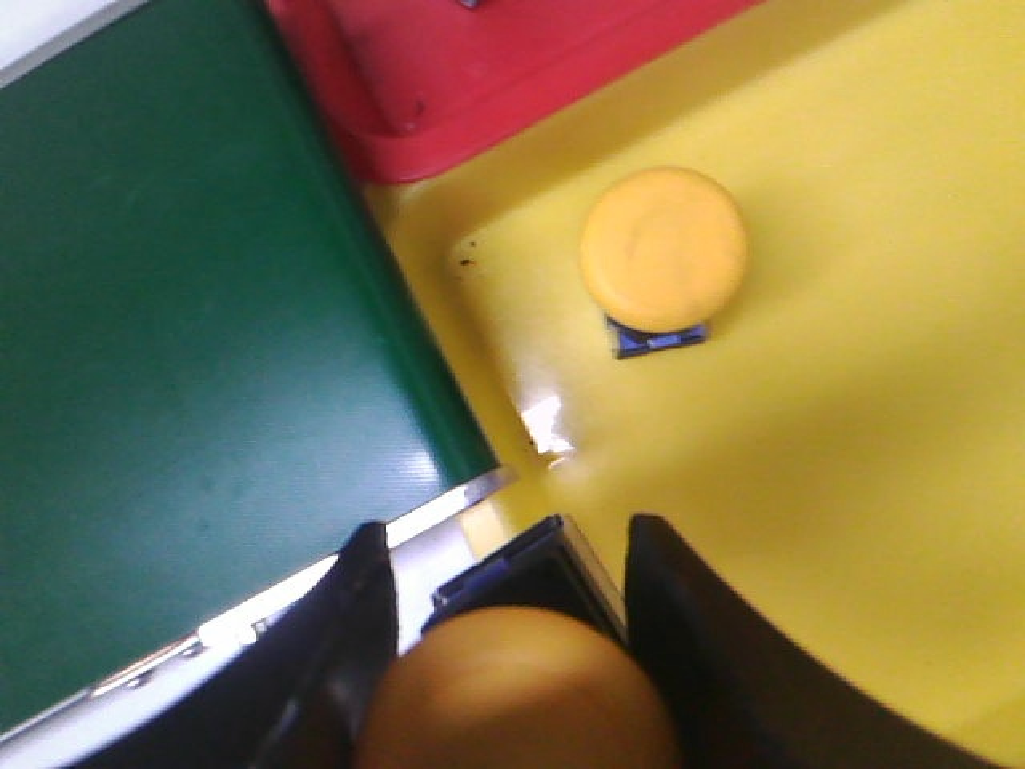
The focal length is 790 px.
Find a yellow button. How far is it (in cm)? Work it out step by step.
Pixel: (663, 247)
Endpoints: (582, 250), (747, 250)
Apparent size = 747 - 582 = 165 px
Physical size ≈ 3.7 cm
Distance = focal length × physical size / apparent size = 790 × 3.7 / 165 = 17.7 cm
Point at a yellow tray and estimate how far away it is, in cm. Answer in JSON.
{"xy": [830, 447], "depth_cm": 24.0}
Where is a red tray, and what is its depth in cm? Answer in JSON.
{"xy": [422, 84], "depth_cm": 26.5}
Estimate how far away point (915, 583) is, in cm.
23.3
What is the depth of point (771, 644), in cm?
8.0
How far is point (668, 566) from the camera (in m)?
0.096
